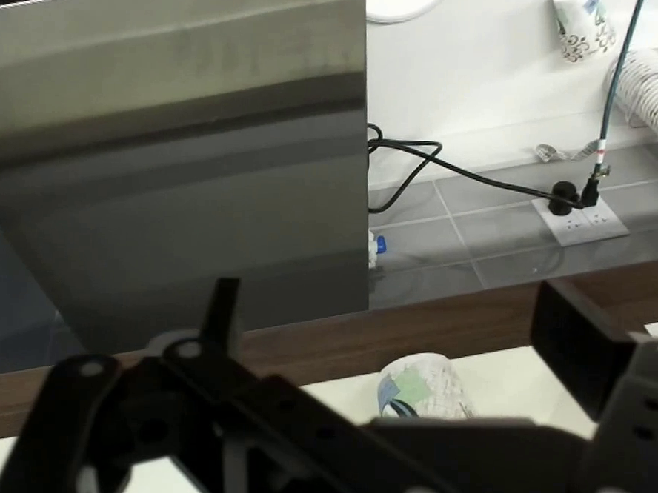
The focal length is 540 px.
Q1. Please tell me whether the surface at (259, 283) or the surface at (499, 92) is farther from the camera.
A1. The surface at (499, 92).

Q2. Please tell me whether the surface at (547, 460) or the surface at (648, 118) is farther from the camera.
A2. The surface at (648, 118).

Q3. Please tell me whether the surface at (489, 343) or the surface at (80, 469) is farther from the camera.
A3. The surface at (489, 343).

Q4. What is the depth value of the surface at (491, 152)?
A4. 107.2 centimetres.

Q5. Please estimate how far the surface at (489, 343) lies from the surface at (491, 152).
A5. 71.2 centimetres.

